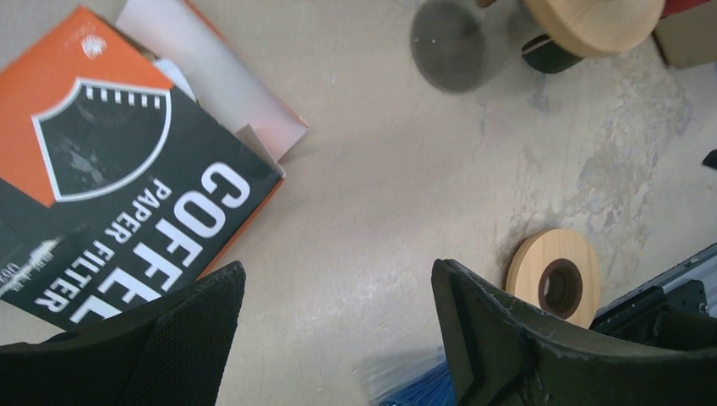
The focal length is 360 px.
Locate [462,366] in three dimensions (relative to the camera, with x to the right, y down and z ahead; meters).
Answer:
(0.030, 0.049, 0.110)

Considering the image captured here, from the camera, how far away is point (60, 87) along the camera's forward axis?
0.176m

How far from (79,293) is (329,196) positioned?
16.6cm

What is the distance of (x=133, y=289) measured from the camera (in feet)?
0.629

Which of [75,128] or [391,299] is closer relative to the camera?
[75,128]

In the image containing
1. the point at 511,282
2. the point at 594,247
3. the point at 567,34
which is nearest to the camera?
the point at 567,34

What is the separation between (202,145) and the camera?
20.4 cm

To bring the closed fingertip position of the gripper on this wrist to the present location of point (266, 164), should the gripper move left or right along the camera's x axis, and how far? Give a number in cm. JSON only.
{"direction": "left", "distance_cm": 5.1}

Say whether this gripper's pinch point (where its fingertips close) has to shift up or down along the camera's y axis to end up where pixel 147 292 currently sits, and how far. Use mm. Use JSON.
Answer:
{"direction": "down", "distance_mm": 22}

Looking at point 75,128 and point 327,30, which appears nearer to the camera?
point 75,128

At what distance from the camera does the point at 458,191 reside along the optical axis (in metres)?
0.337

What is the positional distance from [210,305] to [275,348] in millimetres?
183

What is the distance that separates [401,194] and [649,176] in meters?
0.357

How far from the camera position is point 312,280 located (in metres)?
0.283

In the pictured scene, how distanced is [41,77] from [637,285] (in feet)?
1.911

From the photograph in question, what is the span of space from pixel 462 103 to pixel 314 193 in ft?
0.542

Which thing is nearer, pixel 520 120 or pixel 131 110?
pixel 131 110

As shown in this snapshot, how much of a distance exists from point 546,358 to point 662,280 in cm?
53.4

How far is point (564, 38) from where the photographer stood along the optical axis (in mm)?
195

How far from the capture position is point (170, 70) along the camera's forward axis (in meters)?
0.200

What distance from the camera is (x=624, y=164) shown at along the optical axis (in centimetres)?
43.3

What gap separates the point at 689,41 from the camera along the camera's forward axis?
425 millimetres

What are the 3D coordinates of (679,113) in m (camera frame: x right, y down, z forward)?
(0.418, -0.123, 0.477)

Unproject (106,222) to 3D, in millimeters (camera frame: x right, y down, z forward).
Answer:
(-134, 8, 186)

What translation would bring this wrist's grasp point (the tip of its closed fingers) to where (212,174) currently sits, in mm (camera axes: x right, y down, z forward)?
(-79, -42, 58)

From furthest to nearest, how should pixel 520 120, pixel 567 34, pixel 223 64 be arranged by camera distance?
pixel 520 120 → pixel 223 64 → pixel 567 34

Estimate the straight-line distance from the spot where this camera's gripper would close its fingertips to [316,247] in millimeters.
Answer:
140
